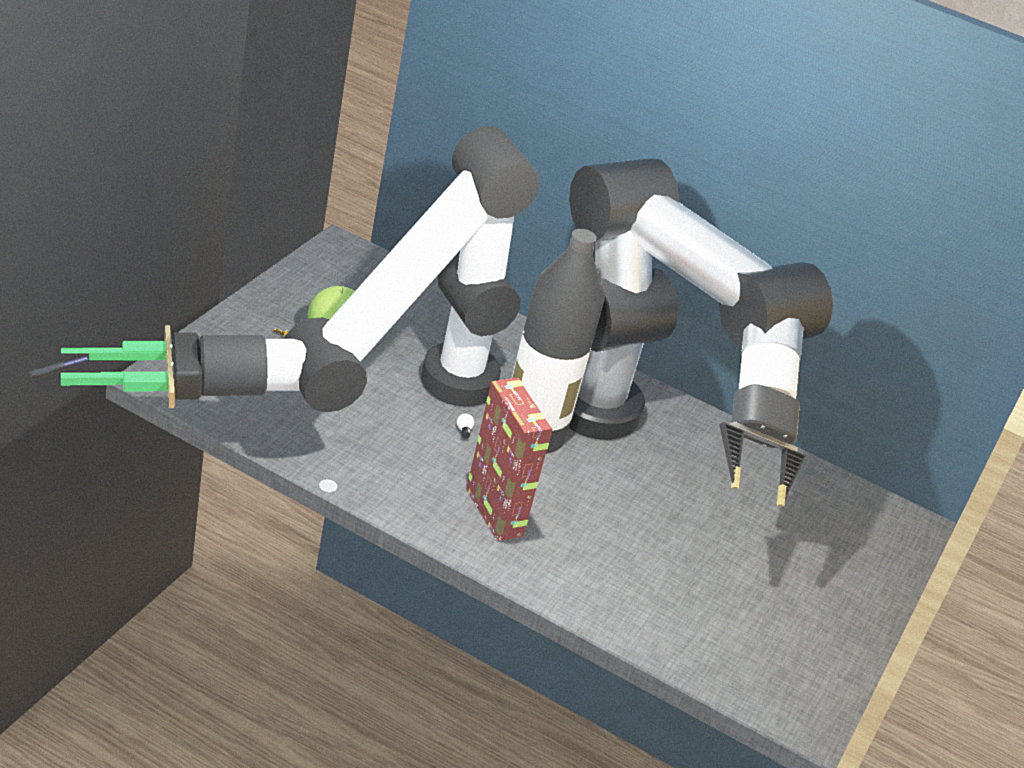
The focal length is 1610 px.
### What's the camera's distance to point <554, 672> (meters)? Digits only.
2.87

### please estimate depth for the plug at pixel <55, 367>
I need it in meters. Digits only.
1.86

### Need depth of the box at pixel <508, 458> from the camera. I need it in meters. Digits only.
1.89

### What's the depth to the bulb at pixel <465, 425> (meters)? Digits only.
2.08

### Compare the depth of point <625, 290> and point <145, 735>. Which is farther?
point <145, 735>

